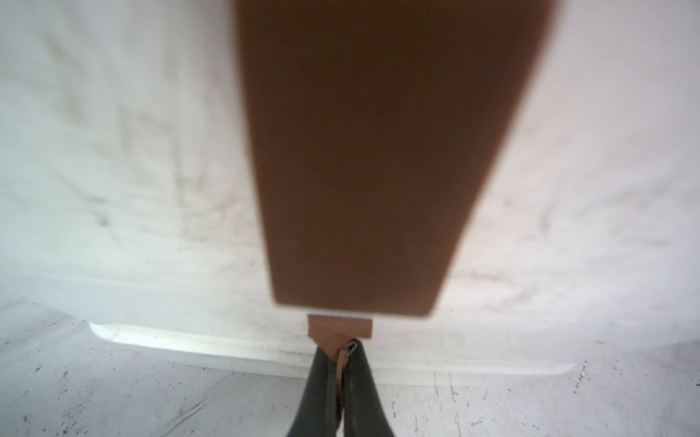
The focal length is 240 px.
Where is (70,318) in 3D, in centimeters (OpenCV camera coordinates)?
(-22.5, 8.0, 20.0)

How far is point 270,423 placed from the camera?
16.8cm

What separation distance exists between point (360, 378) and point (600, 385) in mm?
243

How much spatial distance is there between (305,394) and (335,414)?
0.01m

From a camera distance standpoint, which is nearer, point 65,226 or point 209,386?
point 65,226

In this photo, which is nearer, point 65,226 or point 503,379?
point 65,226

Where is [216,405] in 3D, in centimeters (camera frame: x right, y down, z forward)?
(-9.0, 12.6, 17.3)

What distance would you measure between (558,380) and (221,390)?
0.842ft

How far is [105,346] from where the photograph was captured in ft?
0.62

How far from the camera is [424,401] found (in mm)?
180

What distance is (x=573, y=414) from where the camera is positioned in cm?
18.0

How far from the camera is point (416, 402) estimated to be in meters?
0.18

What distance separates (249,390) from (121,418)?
83 millimetres

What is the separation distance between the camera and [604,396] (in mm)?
187

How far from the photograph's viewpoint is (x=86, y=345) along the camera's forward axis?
0.622ft

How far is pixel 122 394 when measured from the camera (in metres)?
0.17

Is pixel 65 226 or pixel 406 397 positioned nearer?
pixel 65 226
